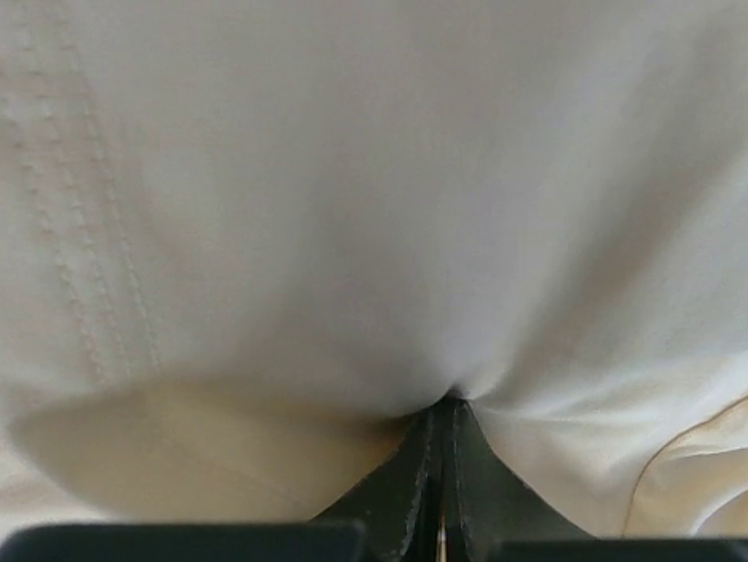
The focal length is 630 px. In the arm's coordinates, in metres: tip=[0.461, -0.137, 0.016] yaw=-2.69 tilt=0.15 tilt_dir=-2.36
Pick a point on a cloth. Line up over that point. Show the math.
Cloth: pixel (268, 200)
Spot straight below the gripper: (442, 412)
Error right in the image ~ -0.027 m
Error up in the image ~ 0.063 m
Image right, in the arm's axes = (cos(yaw), sin(yaw)) = (cos(-2.69), sin(-2.69)) = (-0.900, -0.436)
Image up, in the arm's axes = (-sin(yaw), cos(yaw)) = (0.436, -0.900)
Move = error right * image right + error up * image up = -0.027 * (-0.900, -0.436) + 0.063 * (0.436, -0.900) = (0.052, -0.045) m
Goal = tip + move = (0.461, -0.137) + (0.052, -0.045) = (0.513, -0.182) m
Distance to move = sqrt(0.052**2 + (-0.045)**2) = 0.069 m
Lined up to begin with (within 0.02 m)? 0.069 >= 0.02, so no
